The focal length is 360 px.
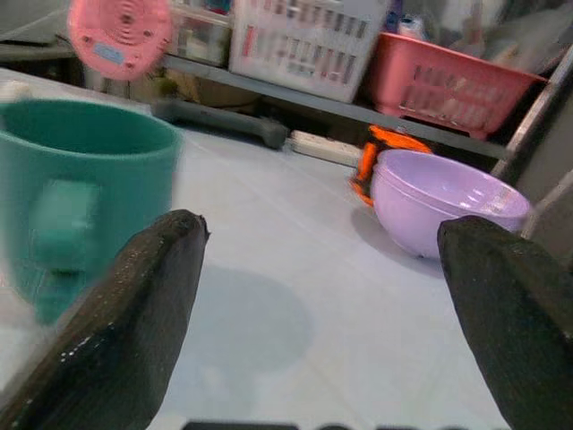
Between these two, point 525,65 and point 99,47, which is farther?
point 525,65

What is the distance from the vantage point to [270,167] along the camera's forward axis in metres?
0.472

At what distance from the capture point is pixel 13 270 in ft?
0.540

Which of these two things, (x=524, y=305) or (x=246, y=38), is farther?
(x=246, y=38)

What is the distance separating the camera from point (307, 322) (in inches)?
9.02

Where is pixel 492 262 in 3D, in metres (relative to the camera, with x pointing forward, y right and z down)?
(0.074, 0.044, 0.011)

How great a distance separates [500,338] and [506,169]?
2.297 feet

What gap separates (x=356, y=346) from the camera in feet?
0.729

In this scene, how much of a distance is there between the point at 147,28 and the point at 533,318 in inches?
23.37

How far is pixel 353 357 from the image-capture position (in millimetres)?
212

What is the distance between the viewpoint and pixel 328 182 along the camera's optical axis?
1.586ft

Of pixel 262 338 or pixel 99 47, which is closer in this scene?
pixel 262 338

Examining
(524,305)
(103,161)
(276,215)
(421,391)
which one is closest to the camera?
(524,305)

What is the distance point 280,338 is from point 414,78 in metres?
0.520

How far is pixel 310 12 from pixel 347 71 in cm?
10.5

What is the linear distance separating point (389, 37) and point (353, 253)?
0.405 m

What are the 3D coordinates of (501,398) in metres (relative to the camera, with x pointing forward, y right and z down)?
(0.072, 0.044, 0.038)

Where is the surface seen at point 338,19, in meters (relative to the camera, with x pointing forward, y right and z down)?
(0.539, 0.082, -0.287)

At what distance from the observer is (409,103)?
0.611 metres

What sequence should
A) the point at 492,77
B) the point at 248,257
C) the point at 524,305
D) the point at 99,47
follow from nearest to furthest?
1. the point at 524,305
2. the point at 248,257
3. the point at 99,47
4. the point at 492,77

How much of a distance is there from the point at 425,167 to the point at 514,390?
371mm

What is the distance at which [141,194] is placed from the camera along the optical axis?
154 mm

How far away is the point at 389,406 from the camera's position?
188 mm
